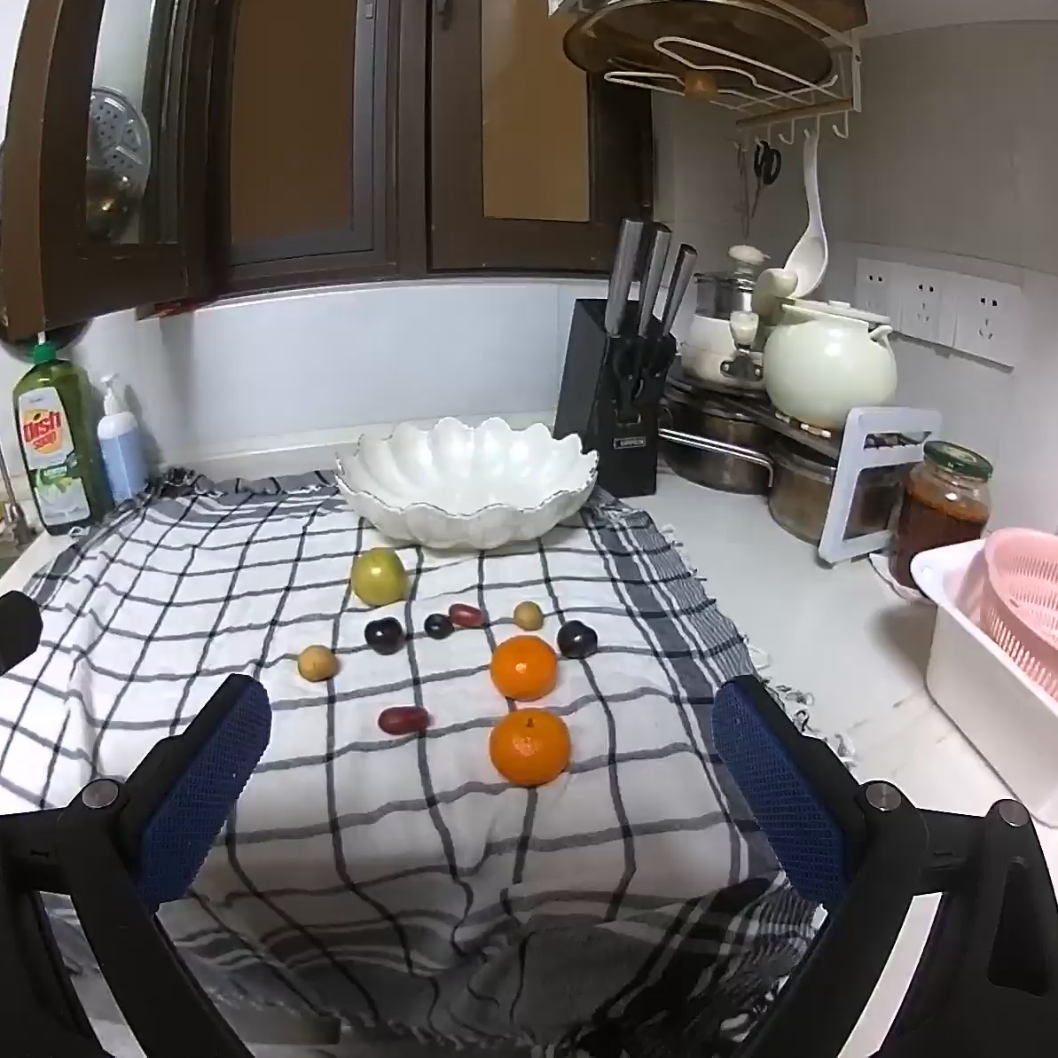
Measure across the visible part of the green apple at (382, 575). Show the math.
True span ≈ 4.7 cm
Endpoints: (351, 586), (404, 568)
Apparent span = √((404 − 351)² + (586 − 568)²) = 56 px
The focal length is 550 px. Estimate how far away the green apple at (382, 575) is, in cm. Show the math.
Distance = focal length × true span ÷ apparent span = 550 × 4.7 ÷ 56 = 46.2 cm
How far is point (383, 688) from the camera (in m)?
0.363
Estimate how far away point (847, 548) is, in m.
0.481
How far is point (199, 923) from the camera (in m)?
0.190
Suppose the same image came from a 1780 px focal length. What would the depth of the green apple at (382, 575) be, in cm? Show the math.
Distance = focal length × true span ÷ apparent span = 1780 × 4.7 ÷ 56 = 149.4 cm
